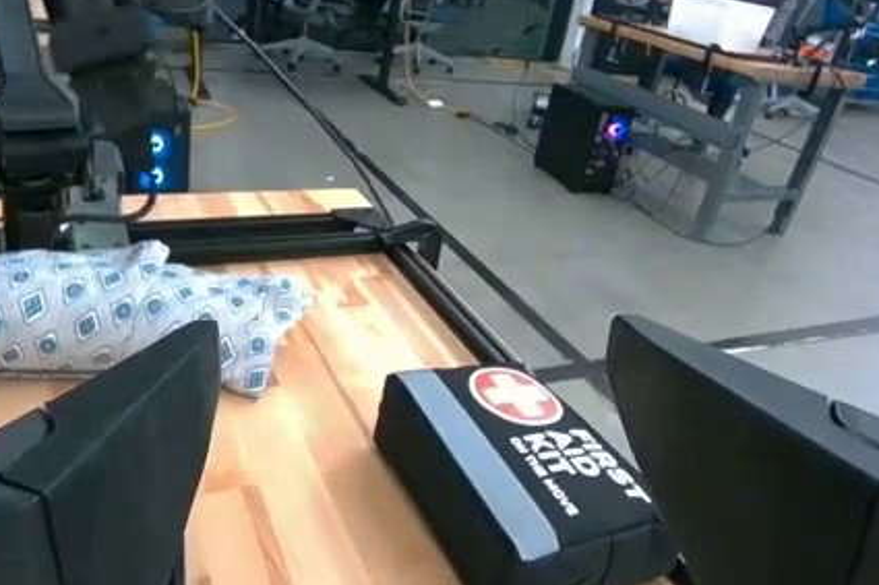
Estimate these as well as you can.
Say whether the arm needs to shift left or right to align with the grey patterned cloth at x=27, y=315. Left.
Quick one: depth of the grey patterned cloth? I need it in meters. The camera is 0.476 m from the grey patterned cloth.
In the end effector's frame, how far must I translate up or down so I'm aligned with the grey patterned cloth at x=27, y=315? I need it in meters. The up/down move of the end effector in its own frame that lines it up with the grey patterned cloth at x=27, y=315 is 0.160 m down.
